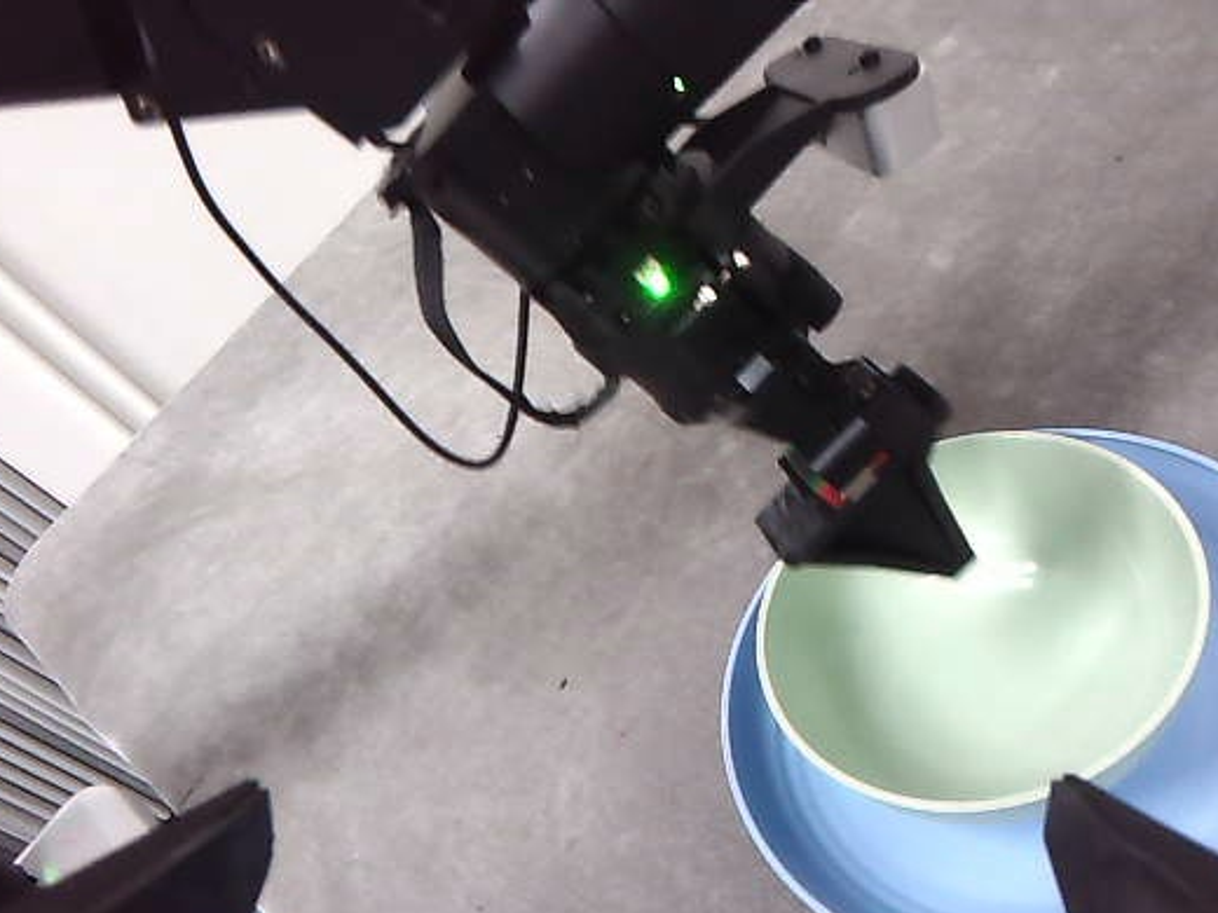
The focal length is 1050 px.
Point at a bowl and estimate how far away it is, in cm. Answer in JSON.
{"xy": [970, 689], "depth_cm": 36.6}
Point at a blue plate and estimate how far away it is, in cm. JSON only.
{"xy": [949, 895], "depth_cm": 33.2}
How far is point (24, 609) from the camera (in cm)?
70.0
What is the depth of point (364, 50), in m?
0.230
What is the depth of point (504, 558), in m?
0.522
